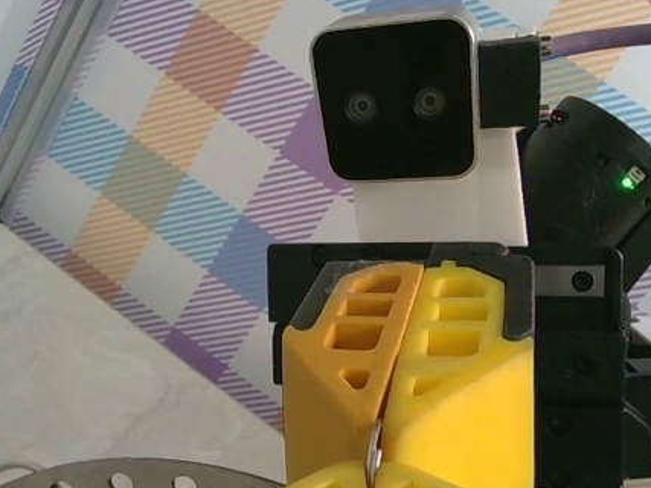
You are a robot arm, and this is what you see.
What's the z-distance of the spot at (581, 436) from the camera? No need to be exact. Tell me briefly. Answer: Approximately 154 mm.
Less than 60 mm from the camera: is that where the spot at (314, 292) is? Write 1 for yes and 0 for no. Answer: 0
Which has the larger distance to the camera, the spot at (340, 118) or the spot at (630, 256)? Answer in a sentence. Answer: That would be the spot at (630, 256).
